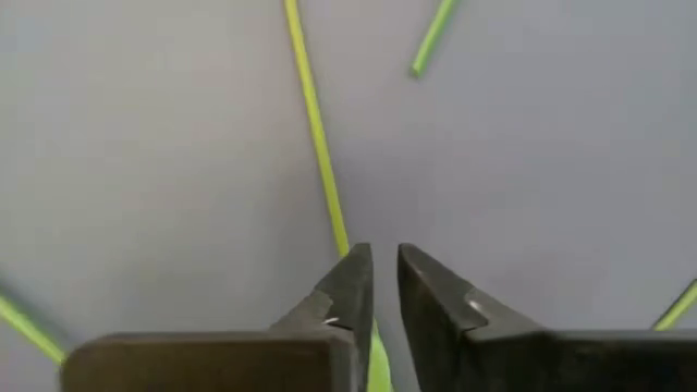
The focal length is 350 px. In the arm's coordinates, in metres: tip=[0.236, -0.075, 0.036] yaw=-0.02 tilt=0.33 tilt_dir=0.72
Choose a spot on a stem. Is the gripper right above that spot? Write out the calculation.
Stem: pixel (313, 131)
Going straight down, the gripper lands at: (353, 233)
Gap right in the image ≈ -0.016 m
Gap up in the image ≈ 0.042 m
Image right, in the arm's axes = (cos(yaw), sin(yaw)) = (cos(-0.02), sin(-0.02)) = (1.000, -0.020)
Image up, in the arm's axes = (-sin(yaw), cos(yaw)) = (0.020, 1.000)
Move = gap right × image right + gap up × image up = -0.016 × (1.000, -0.020) + 0.042 × (0.020, 1.000) = (-0.015, 0.042) m
Goal = tip + move = (0.236, -0.075) + (-0.015, 0.042) = (0.221, -0.033) m
Length of the move = √((-0.015)² + 0.042²) = 0.045 m
Lined up (within 0.02 m)? 0.045 ≥ 0.02, so no
